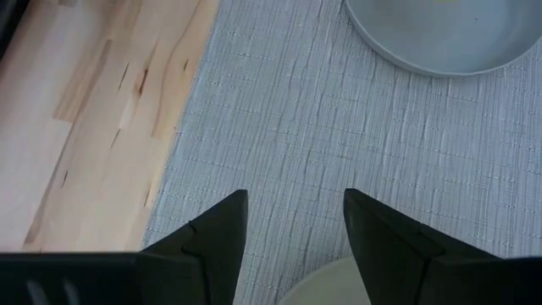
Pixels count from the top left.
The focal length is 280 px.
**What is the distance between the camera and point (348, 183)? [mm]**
Around 241 millimeters

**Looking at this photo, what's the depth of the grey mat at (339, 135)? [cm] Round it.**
Around 25 centimeters

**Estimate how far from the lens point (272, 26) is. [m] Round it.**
Around 0.27 meters

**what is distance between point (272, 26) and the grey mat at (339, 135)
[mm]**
Around 129 millimeters

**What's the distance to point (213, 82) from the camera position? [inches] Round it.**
Around 10 inches

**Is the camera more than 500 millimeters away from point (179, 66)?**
Nope

